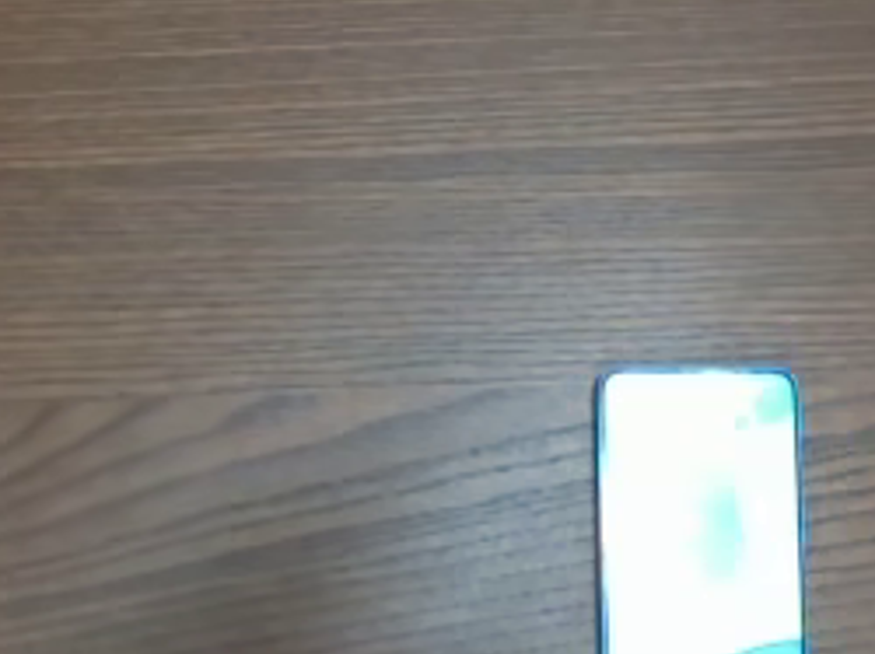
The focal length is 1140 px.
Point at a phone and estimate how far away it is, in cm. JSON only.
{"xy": [701, 442], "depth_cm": 41.9}
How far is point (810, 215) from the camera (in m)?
0.439
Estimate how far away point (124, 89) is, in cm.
43.2
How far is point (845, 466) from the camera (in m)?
0.431
